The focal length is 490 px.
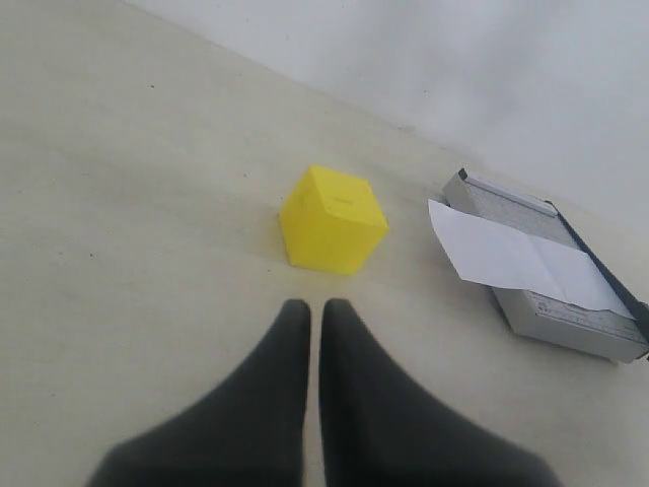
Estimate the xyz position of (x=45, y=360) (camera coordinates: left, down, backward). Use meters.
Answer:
(0.140, 0.071, -0.254)

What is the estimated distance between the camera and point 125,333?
0.28m

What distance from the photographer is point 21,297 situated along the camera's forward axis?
27.1 centimetres

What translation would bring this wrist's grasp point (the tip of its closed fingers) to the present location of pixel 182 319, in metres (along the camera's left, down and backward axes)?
(0.086, 0.033, -0.189)

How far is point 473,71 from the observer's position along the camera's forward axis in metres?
0.68

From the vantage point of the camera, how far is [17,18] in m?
0.45

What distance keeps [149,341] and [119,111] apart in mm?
230

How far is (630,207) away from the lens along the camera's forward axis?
34.91 inches

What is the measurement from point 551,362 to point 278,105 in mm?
407

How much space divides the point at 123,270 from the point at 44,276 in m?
0.04

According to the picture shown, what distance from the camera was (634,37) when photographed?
0.66 meters

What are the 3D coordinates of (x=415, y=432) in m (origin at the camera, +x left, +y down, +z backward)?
(-0.012, 0.027, -0.063)

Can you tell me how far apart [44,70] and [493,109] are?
1.903 feet

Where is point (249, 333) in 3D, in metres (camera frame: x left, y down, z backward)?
(0.045, 0.075, -0.328)

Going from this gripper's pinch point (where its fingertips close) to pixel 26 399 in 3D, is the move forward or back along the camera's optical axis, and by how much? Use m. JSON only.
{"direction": "forward", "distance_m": 0.116}

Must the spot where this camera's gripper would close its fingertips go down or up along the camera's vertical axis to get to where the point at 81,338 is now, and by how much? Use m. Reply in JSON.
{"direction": "down", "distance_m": 0.036}

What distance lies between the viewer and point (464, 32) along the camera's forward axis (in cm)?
64.1

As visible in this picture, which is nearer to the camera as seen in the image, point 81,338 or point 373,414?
point 373,414

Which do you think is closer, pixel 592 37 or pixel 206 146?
pixel 206 146

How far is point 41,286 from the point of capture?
281 mm

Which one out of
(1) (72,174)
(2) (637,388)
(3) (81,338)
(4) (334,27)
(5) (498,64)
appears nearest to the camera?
(3) (81,338)

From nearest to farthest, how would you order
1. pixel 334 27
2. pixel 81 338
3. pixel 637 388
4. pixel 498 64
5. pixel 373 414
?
pixel 373 414
pixel 81 338
pixel 637 388
pixel 334 27
pixel 498 64

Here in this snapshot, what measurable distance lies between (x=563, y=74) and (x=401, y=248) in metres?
0.40

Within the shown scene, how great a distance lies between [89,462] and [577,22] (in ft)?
2.31

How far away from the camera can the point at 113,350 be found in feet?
0.90

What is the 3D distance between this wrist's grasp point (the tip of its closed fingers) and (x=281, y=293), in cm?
25.0

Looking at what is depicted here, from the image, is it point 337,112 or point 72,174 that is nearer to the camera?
point 72,174
